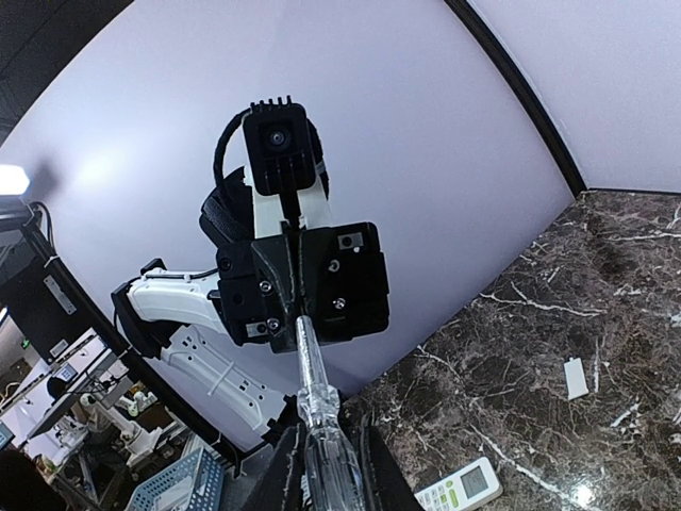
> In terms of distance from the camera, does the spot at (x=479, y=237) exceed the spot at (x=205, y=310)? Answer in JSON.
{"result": true}
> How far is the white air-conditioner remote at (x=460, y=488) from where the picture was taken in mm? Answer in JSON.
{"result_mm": 340}
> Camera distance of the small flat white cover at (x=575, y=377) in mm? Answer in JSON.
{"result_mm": 365}
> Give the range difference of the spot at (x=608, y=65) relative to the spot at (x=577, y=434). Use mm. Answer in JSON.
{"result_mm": 129}
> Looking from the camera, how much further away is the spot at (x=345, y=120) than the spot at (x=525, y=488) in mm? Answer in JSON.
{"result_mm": 360}
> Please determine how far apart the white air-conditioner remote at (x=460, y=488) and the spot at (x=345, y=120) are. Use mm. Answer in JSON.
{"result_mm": 620}
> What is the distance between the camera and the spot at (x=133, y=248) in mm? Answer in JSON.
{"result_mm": 650}
